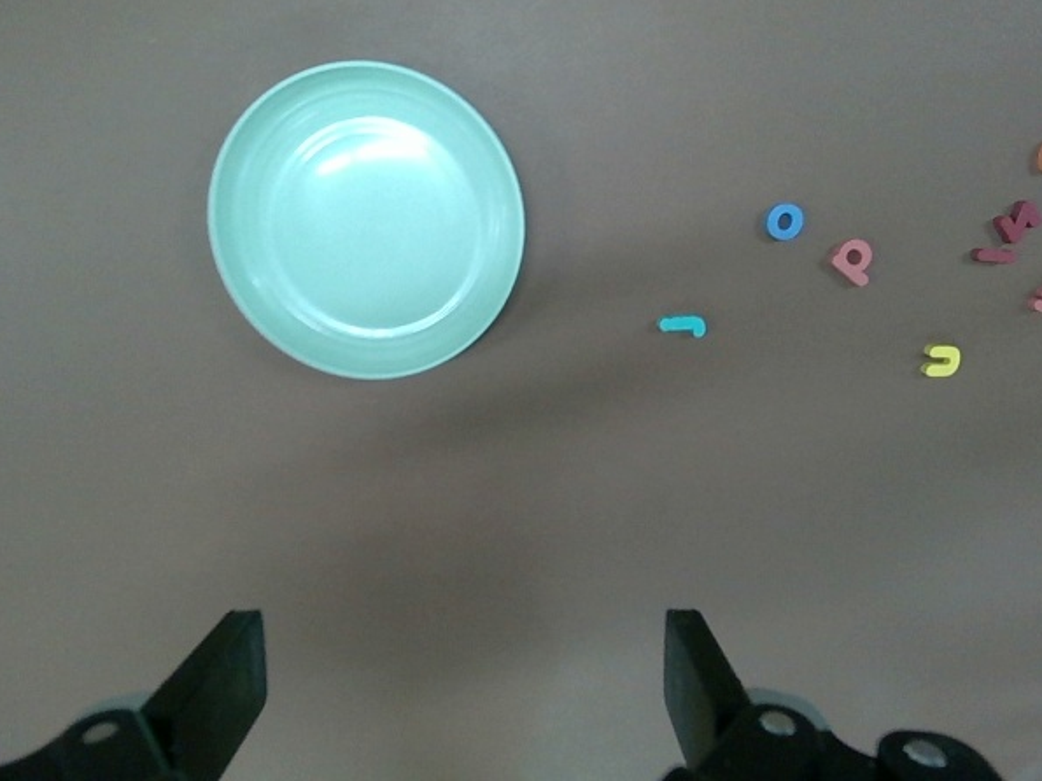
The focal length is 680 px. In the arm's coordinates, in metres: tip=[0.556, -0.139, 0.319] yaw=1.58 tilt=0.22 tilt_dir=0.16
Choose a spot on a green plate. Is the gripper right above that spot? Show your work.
Green plate: at (366, 218)
Going straight down, the gripper lands at: (476, 323)
Error right in the image ≈ -0.069 m
Error up in the image ≈ 0.069 m
Image right, in the arm's axes = (cos(yaw), sin(yaw)) = (cos(1.58), sin(1.58)) = (-0.009, 1.000)
Image up, in the arm's axes = (-sin(yaw), cos(yaw)) = (-1.000, -0.009)
Move = error right × image right + error up × image up = -0.069 × (-0.009, 1.000) + 0.069 × (-1.000, -0.009) = (-0.068, -0.070) m
New position = tip + move = (0.556, -0.139) + (-0.068, -0.070) = (0.488, -0.209) m
Length of the move = √((-0.068)² + (-0.070)²) = 0.098 m
Lined up (within 0.02 m)? 0.098 ≥ 0.02, so no
